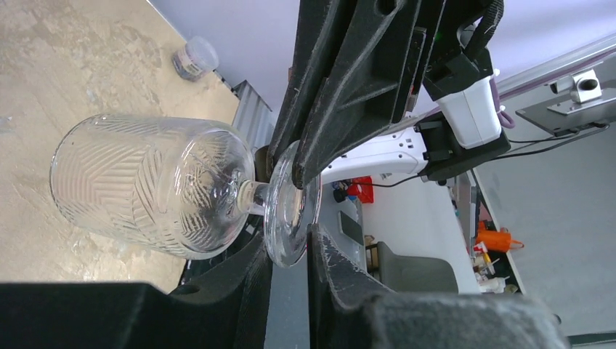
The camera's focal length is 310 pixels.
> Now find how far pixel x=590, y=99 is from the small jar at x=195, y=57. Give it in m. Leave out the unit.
0.749
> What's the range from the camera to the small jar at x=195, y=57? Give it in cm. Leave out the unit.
52.4
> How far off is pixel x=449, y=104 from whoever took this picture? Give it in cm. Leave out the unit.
34.9
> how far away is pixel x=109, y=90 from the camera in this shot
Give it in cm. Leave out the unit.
41.1
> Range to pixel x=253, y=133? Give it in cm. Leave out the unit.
66.9
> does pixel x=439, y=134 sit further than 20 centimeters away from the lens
Yes.
